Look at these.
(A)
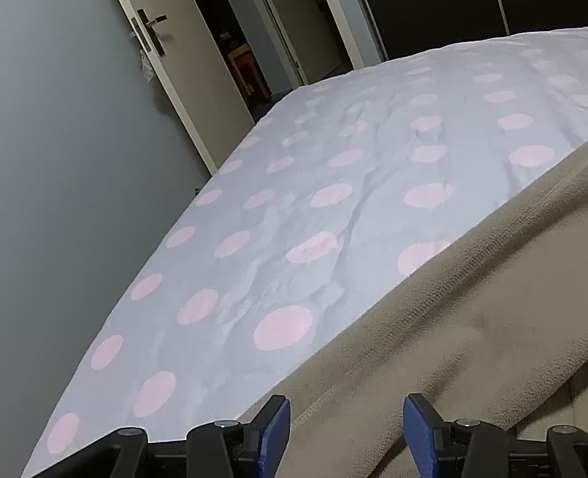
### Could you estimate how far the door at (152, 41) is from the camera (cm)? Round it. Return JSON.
{"estimate_cm": 176}

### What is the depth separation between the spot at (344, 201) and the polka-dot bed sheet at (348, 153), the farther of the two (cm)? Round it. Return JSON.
{"estimate_cm": 16}

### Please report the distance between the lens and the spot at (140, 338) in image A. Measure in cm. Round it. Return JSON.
{"estimate_cm": 63}

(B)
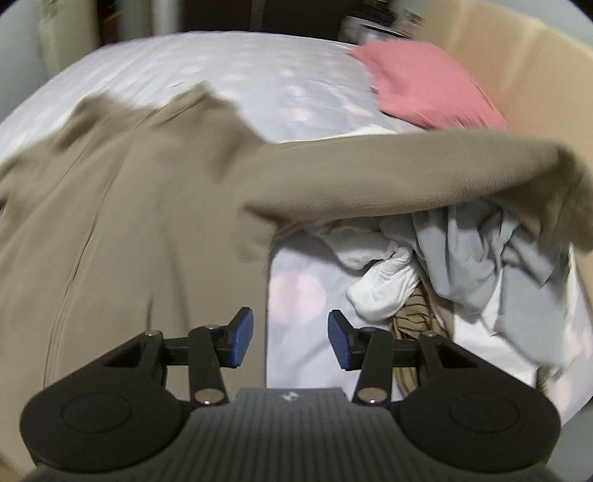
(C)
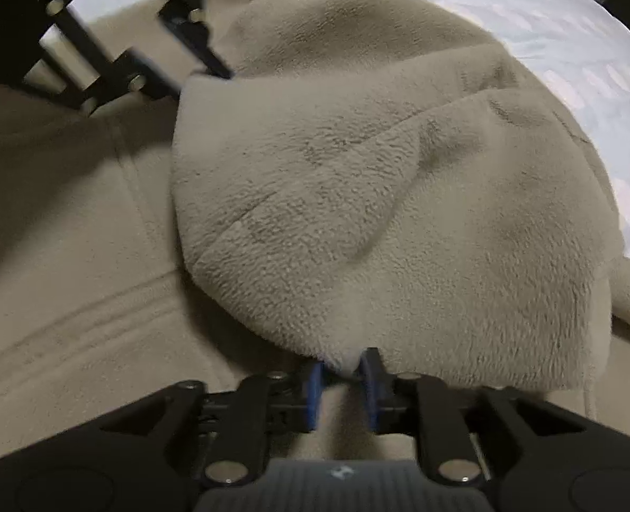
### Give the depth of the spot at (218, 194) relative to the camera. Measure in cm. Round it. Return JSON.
{"estimate_cm": 13}

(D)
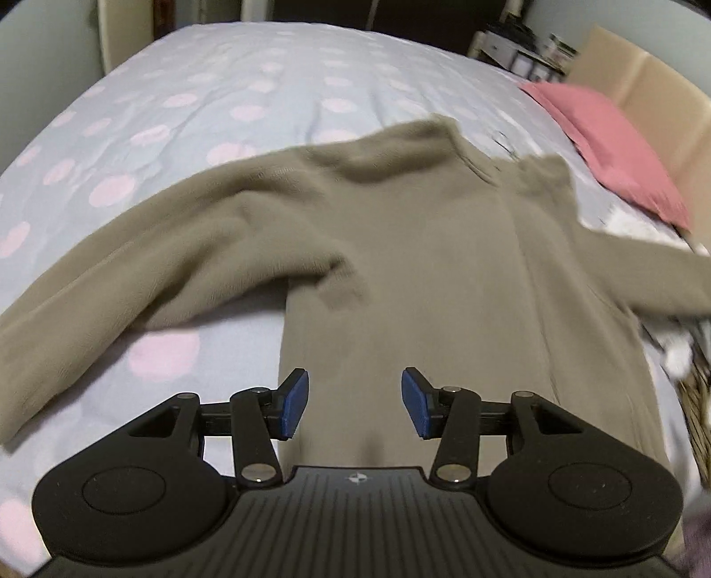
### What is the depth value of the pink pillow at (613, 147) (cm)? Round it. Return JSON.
{"estimate_cm": 75}

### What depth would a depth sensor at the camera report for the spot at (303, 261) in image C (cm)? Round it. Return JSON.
{"estimate_cm": 13}

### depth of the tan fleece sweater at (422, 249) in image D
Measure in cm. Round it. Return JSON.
{"estimate_cm": 34}

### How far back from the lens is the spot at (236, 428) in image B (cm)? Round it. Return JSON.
{"estimate_cm": 5}

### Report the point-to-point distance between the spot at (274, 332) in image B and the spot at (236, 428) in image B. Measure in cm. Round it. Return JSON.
{"estimate_cm": 26}

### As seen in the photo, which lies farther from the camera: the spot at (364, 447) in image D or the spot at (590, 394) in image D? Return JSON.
{"estimate": "spot at (590, 394) in image D"}

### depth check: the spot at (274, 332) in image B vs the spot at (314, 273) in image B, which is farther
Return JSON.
{"estimate": "spot at (314, 273) in image B"}

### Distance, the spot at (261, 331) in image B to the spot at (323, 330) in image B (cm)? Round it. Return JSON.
{"estimate_cm": 7}

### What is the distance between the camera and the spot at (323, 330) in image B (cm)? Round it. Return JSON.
{"estimate_cm": 30}

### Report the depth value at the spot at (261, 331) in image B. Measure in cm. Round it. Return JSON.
{"estimate_cm": 29}

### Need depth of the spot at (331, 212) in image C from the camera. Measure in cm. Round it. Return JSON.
{"estimate_cm": 13}

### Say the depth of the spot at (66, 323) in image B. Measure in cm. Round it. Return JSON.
{"estimate_cm": 23}

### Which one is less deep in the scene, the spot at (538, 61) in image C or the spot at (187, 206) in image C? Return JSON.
{"estimate": "spot at (187, 206) in image C"}

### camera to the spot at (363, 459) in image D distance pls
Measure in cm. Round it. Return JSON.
{"estimate_cm": 24}

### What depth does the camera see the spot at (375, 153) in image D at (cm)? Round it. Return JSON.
{"estimate_cm": 38}

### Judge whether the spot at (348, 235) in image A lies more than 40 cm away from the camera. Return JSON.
{"estimate": true}

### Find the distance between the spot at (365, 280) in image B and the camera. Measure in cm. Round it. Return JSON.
{"estimate_cm": 33}

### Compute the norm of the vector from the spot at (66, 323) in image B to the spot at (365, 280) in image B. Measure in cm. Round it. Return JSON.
{"estimate_cm": 37}

